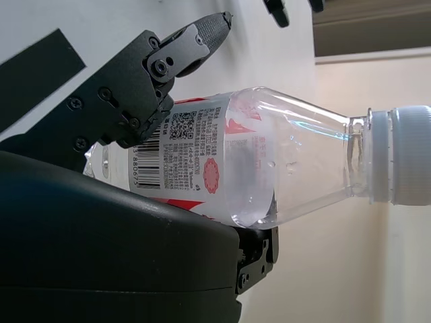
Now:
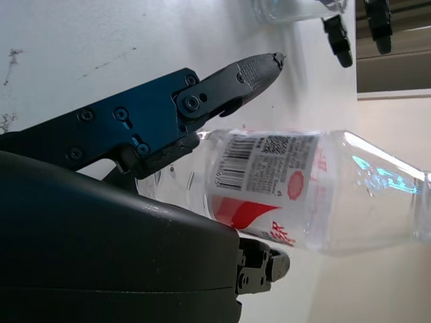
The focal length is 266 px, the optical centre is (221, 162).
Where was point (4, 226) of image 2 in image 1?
on the gripper
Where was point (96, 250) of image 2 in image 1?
on the gripper
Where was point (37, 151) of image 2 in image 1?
on the gripper
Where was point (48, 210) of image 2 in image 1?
on the gripper
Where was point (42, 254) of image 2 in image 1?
on the gripper
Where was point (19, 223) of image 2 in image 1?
on the gripper
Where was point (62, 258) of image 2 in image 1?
on the gripper
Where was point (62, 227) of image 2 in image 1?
on the gripper
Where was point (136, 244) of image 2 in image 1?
on the gripper
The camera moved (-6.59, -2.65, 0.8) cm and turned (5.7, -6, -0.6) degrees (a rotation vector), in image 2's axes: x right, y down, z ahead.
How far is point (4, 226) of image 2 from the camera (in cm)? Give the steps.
In image 1: it moves with the camera, so can't triangulate
Depth ≈ 4.6 cm
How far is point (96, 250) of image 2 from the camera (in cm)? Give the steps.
In image 1: it moves with the camera, so can't triangulate
Depth ≈ 5.5 cm
